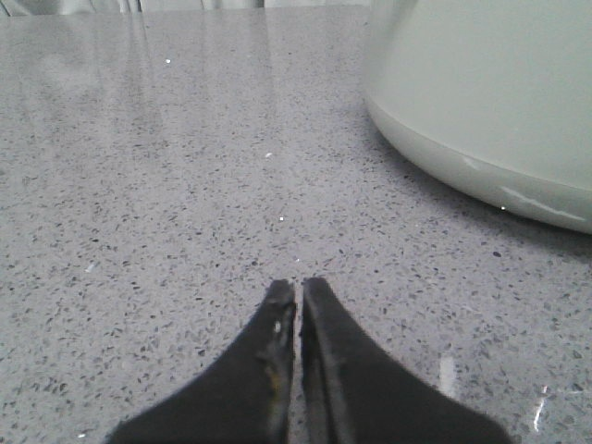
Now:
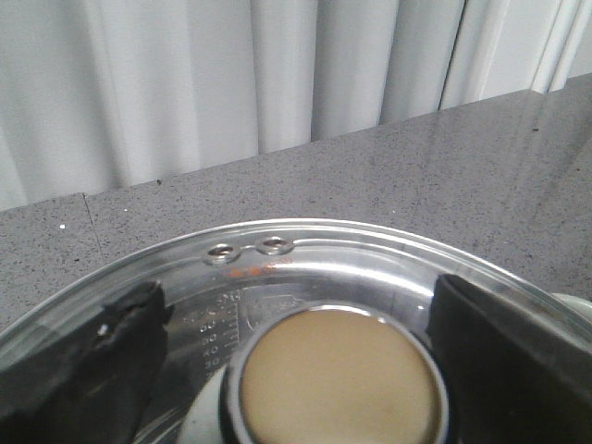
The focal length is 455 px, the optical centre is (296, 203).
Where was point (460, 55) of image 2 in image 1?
out of view
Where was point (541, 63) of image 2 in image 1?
out of view
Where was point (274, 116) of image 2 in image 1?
out of view
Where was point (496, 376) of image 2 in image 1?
on the gripper
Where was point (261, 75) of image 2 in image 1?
out of view
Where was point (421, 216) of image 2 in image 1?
out of view
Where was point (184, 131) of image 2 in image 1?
out of view
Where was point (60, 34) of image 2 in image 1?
out of view
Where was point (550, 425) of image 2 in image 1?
on the gripper
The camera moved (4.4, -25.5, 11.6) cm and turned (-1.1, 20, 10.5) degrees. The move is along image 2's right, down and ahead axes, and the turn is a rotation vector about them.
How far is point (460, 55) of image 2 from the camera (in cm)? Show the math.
In image 1: out of view, so can't triangulate
Depth by eye ≈ 64.7 cm
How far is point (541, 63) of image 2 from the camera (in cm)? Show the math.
In image 1: out of view, so can't triangulate
Depth by eye ≈ 72.2 cm
